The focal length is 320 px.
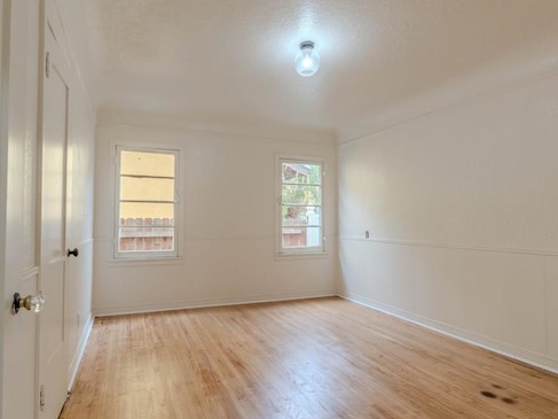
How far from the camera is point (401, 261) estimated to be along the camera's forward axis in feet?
13.3

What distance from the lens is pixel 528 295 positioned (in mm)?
2941

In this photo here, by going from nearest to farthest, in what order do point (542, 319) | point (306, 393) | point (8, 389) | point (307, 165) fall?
point (8, 389)
point (306, 393)
point (542, 319)
point (307, 165)

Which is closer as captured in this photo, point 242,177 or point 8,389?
point 8,389

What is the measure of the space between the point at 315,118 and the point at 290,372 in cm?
313

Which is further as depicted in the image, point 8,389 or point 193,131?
point 193,131

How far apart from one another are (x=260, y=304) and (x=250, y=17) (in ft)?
11.4

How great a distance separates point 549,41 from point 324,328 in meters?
3.05

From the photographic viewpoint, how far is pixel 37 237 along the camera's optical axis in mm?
1305

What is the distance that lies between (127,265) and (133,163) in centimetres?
131

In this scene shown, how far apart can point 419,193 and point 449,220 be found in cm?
47

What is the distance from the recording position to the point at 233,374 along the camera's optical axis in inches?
93.2

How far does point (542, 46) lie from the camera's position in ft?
8.40

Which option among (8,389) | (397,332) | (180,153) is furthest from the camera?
(180,153)

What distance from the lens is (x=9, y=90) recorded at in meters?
0.84

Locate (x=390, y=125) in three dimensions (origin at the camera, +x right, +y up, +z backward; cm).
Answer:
(140, 108, -426)

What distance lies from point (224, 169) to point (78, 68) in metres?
2.25

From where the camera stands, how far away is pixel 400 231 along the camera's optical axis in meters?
4.08

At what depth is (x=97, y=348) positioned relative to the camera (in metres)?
2.69

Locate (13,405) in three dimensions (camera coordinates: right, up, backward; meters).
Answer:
(-0.87, -0.64, -0.94)

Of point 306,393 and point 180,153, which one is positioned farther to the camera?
point 180,153

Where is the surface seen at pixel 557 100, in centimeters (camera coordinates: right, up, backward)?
(221, 87, -280)

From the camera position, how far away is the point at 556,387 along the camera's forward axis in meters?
2.47
